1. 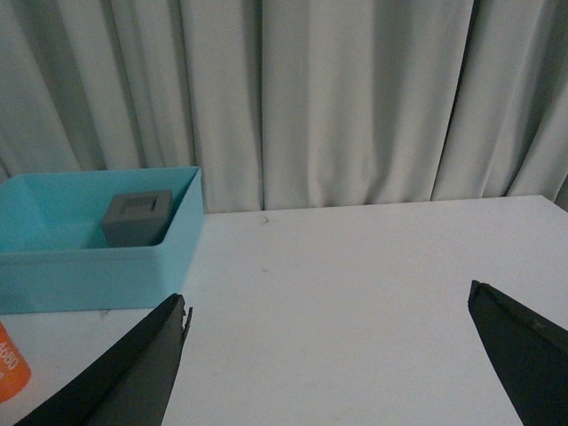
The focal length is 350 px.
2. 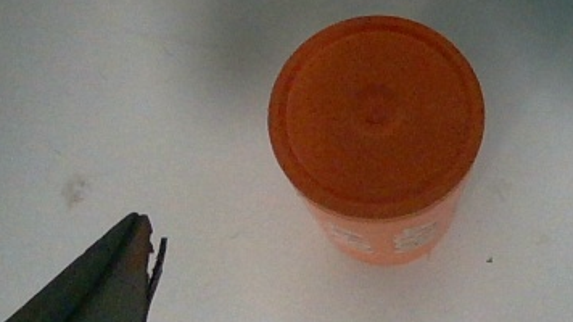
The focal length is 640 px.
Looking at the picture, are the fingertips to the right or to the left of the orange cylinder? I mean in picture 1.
Right.
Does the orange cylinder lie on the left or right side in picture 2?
Right.
